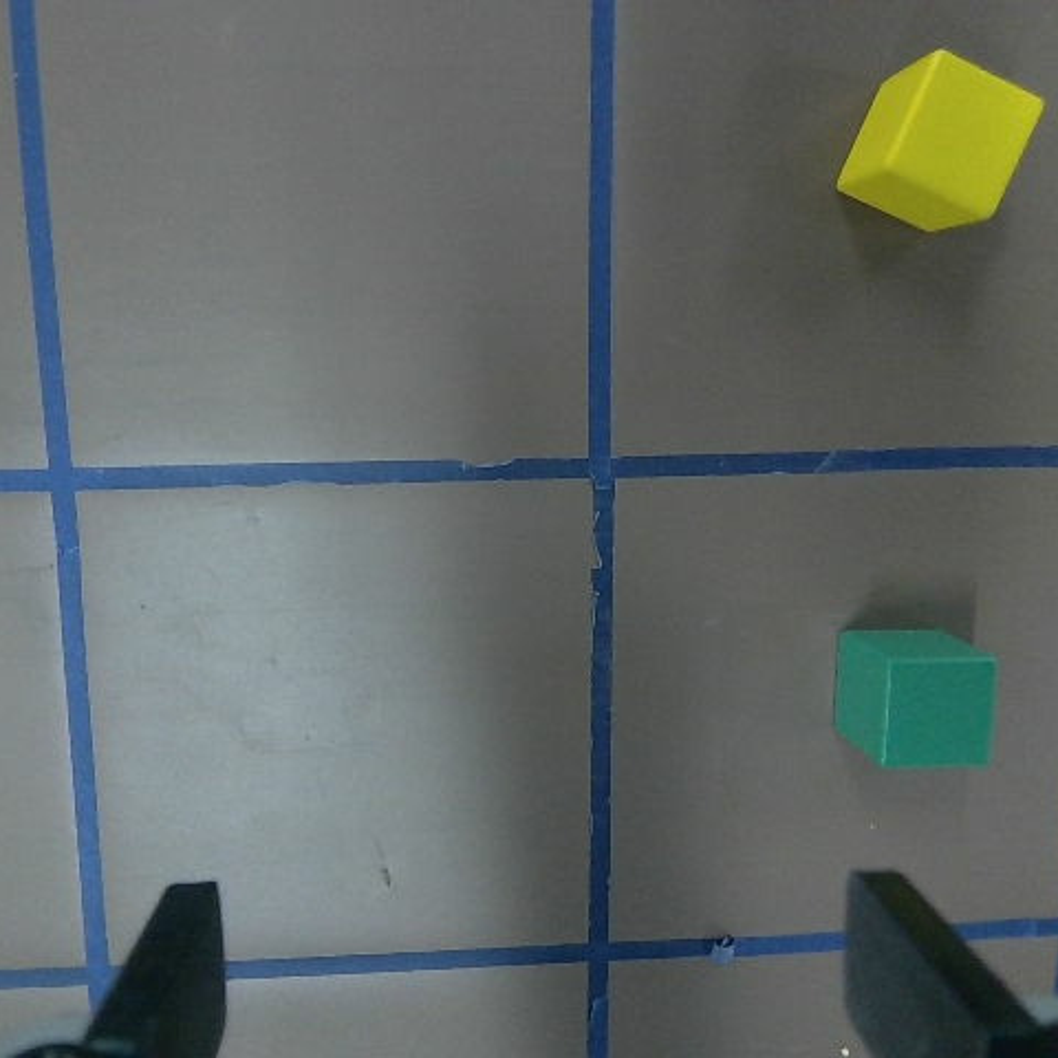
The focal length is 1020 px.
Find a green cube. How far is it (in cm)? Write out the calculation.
Location: (915, 697)
Edges: (913, 768), (917, 630)
Span in the image = √((917 − 913)² + (768 − 630)²) = 138 px
True span ≈ 6.4 cm
Distance = focal length × true span ÷ span in the image = 1020 × 6.4 ÷ 138 = 47.3 cm
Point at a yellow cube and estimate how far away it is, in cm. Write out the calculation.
Location: (942, 144)
Edges: (869, 109), (1011, 180)
Span in the image = √((1011 − 869)² + (180 − 109)²) = 159 px
True span ≈ 6.6 cm
Distance = focal length × true span ÷ span in the image = 1020 × 6.6 ÷ 159 = 42.3 cm
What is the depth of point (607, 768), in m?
0.489
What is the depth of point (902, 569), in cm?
47.9
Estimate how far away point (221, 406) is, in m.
0.452
